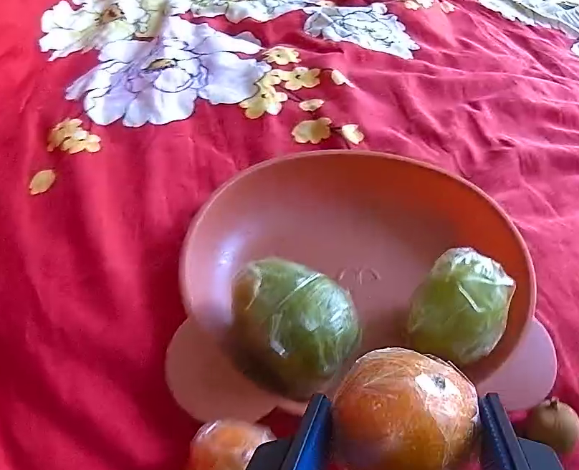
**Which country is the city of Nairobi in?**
Kenya

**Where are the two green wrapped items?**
The two green wrapped items are in the pinkish-orange bowl.

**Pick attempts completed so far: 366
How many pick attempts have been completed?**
366 pick attempts have been completed so far.

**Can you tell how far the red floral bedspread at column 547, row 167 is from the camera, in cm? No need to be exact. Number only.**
26

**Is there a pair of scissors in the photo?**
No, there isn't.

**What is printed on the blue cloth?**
The cloth is red, with flowers printed on it.

